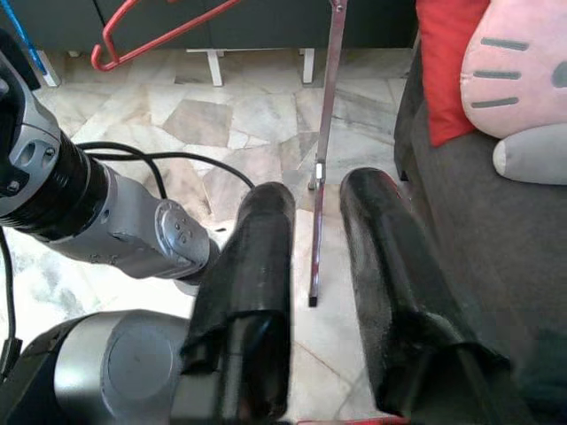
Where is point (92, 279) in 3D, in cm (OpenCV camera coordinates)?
(-55.2, 20.4, 103.9)

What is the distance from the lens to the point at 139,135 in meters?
1.408

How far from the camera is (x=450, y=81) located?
2.054ft

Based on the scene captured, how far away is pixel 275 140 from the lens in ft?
4.315

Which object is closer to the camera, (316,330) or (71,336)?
(71,336)

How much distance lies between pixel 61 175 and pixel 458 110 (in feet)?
2.085

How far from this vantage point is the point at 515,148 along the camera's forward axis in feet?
1.829

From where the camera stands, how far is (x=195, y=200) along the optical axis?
3.884 feet

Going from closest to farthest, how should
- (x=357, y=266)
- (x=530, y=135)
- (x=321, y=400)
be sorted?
(x=357, y=266) → (x=530, y=135) → (x=321, y=400)

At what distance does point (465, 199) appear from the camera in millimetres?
599

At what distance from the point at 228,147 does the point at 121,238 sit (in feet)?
3.579

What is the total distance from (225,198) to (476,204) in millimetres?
781

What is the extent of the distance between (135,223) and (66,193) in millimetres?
57

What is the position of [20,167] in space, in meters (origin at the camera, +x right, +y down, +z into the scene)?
(-0.136, -0.021, 0.185)

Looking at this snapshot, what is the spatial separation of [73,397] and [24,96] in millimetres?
184

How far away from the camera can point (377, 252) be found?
67 mm

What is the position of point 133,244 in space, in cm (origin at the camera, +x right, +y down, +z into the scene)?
(-11.1, 2.7, 26.6)

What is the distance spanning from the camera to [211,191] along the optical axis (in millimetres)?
1201

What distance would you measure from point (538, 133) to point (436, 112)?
17.2 centimetres

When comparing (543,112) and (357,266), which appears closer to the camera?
(357,266)

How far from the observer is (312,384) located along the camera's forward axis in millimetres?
844

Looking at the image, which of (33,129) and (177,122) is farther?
(177,122)

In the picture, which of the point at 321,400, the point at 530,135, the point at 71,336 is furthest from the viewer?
the point at 321,400
